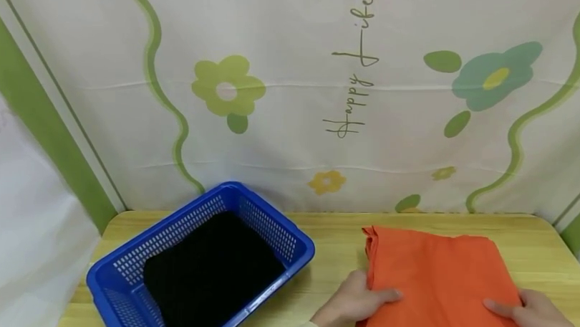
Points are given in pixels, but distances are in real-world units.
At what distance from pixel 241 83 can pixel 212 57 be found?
0.065 meters

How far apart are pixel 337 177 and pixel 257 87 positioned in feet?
0.962

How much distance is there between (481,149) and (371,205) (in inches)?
10.38

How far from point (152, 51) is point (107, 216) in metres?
0.489

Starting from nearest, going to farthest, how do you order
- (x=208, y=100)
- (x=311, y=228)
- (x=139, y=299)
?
(x=208, y=100) < (x=139, y=299) < (x=311, y=228)

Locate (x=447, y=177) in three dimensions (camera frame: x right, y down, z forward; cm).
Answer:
(32.5, 3.0, 71.9)

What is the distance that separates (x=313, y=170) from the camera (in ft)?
2.297

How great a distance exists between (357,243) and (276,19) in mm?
527

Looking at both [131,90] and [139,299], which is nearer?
[131,90]

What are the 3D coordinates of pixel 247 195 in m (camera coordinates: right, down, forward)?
(-0.093, 0.075, 0.711)

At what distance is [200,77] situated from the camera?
518 mm

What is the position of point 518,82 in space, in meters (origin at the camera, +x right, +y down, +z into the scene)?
(0.354, -0.140, 0.536)

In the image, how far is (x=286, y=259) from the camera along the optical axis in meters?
0.670

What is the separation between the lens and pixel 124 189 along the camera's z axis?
2.507 ft

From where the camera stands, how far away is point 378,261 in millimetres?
570

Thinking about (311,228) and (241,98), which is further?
(311,228)

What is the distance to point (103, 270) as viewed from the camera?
599 millimetres

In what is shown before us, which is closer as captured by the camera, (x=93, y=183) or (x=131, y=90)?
(x=131, y=90)

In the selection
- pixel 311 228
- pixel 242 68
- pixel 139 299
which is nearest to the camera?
pixel 242 68

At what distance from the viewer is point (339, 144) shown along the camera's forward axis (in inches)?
25.04

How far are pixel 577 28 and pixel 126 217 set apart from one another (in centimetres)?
95.9

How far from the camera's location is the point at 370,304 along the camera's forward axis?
50.2 centimetres

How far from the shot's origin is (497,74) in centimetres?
51.4
